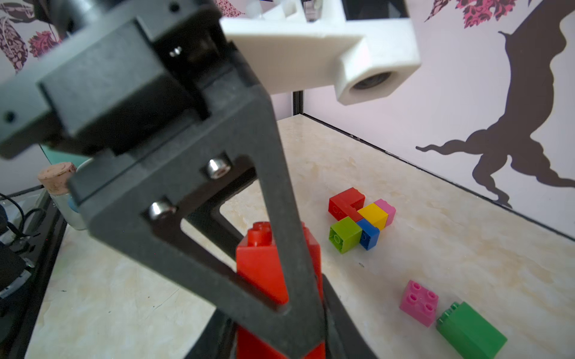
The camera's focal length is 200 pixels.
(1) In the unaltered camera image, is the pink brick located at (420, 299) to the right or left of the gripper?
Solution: right
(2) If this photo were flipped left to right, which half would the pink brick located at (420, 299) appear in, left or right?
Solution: left
